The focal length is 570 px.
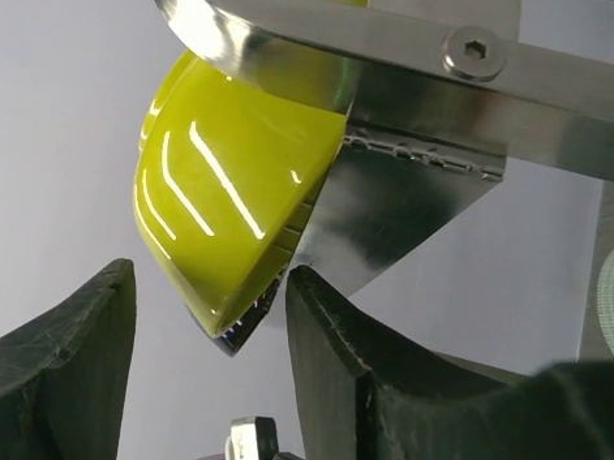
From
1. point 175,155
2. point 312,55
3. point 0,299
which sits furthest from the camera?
point 0,299

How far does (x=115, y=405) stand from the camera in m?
0.110

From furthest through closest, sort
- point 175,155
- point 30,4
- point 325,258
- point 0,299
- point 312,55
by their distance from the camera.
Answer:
1. point 30,4
2. point 0,299
3. point 325,258
4. point 175,155
5. point 312,55

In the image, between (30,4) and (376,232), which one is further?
(30,4)

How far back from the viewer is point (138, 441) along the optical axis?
0.702m

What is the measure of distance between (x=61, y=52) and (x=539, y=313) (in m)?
0.733

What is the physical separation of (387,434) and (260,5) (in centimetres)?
6.4

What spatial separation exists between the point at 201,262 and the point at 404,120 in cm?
5.8

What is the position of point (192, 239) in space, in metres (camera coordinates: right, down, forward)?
(-0.027, 0.002, 0.130)

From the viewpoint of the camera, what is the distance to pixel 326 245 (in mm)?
154

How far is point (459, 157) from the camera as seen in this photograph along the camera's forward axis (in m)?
0.105

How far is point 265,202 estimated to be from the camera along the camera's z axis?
0.121 meters

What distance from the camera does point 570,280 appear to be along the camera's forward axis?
0.796 metres

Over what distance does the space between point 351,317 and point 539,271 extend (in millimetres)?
748

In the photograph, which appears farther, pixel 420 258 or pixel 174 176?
pixel 420 258

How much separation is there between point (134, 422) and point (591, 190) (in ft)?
2.216

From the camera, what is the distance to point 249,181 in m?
0.121

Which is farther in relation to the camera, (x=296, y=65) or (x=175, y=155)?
(x=175, y=155)

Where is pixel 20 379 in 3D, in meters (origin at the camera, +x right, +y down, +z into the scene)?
(-0.037, 0.019, 0.068)

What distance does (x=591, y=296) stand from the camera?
0.717 meters

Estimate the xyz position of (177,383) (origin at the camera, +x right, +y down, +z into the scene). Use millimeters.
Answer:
(-167, 198, 715)

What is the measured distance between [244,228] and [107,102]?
27.19 inches

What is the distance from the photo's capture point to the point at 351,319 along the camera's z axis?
10.5 cm
